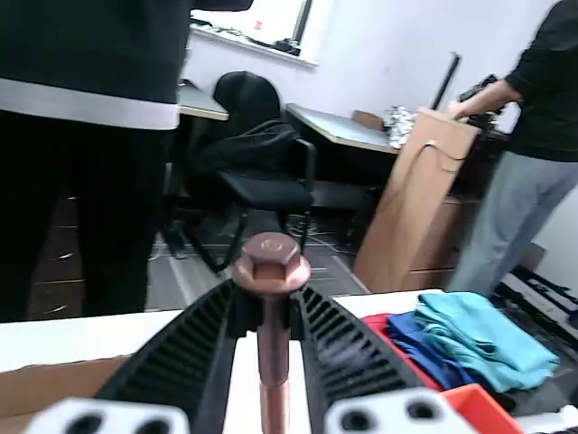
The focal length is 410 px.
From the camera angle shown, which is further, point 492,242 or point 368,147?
point 368,147

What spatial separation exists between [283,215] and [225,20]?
1011 millimetres

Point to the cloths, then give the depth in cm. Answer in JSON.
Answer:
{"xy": [479, 335], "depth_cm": 54.8}

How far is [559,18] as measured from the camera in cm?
132.0

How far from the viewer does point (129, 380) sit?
0.287 feet

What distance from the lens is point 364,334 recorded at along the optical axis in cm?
10.1

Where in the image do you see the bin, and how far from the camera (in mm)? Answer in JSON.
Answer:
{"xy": [461, 401], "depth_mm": 475}

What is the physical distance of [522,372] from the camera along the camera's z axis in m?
0.510

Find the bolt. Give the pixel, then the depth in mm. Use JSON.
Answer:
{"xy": [272, 260], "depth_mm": 120}

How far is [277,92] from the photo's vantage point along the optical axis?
2110 millimetres

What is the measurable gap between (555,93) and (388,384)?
162.9 cm

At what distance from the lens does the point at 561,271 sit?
226.3 centimetres

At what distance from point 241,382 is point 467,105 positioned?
1583 mm

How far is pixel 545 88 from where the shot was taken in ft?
4.561

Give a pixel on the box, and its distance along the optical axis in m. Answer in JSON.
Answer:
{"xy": [54, 391], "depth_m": 0.351}

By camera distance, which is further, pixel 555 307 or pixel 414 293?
pixel 555 307

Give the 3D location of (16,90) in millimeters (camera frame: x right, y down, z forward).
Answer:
(-463, -212, 692)

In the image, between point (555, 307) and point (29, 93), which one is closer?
point (29, 93)

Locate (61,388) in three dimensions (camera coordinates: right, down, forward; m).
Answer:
(-0.197, 0.149, 0.353)

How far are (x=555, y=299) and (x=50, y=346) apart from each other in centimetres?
247.8

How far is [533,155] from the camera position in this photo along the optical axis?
147.6cm

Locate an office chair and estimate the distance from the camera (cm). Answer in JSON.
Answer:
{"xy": [263, 173], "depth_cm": 199.7}
